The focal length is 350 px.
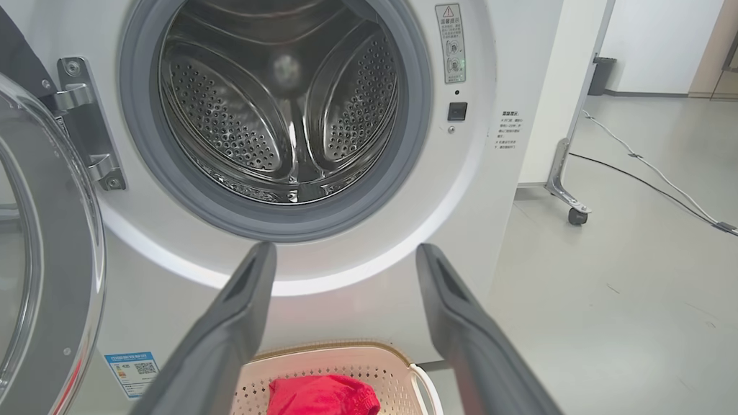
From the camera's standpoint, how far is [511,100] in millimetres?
384

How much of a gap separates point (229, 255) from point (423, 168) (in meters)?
0.27

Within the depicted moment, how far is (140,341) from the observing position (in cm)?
47.5

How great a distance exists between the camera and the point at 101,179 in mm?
365

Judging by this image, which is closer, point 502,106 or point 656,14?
point 502,106

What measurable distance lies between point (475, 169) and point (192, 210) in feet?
1.11

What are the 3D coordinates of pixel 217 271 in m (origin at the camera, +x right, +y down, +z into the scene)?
(-0.199, 0.084, 0.450)

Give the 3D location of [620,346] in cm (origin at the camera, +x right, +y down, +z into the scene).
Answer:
(59.6, 33.1, 82.8)

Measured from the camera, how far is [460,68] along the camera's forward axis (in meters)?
0.37

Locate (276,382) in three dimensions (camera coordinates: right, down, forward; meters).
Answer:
(-0.128, 0.242, 0.470)

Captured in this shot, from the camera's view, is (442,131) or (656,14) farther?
(656,14)

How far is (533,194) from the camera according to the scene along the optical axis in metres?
1.36

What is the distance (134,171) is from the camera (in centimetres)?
37.5

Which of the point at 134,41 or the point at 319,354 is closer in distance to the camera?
the point at 134,41

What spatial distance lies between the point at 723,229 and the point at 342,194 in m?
1.55

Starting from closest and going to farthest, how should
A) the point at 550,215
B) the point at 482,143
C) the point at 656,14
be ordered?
the point at 482,143 < the point at 550,215 < the point at 656,14

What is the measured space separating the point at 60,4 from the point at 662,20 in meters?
3.51

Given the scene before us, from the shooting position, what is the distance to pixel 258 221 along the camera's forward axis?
0.43 m

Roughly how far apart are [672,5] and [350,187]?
3318 millimetres

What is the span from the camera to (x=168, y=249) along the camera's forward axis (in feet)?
1.39

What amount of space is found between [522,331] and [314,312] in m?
0.56

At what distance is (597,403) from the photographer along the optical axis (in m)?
0.68

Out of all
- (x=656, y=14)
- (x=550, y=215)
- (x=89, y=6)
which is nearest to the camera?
(x=89, y=6)
